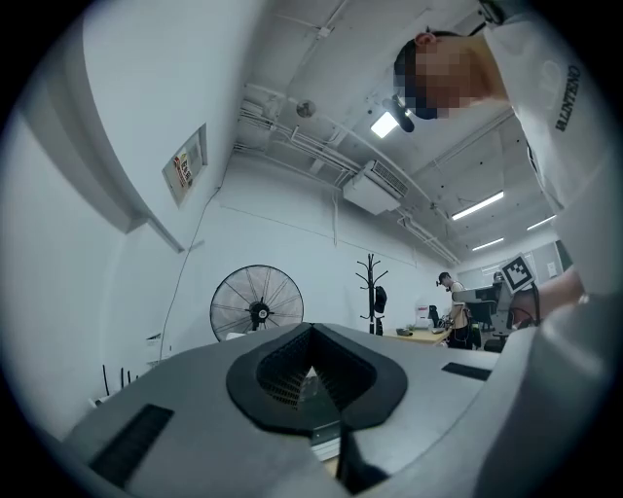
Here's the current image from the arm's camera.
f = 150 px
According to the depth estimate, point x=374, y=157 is 2.16 metres from the camera.
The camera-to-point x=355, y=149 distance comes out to 2.09 metres.
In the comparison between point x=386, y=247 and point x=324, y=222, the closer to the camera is point x=324, y=222.
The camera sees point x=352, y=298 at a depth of 2.05 metres.
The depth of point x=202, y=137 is 0.88 metres.
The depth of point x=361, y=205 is 2.52 metres.
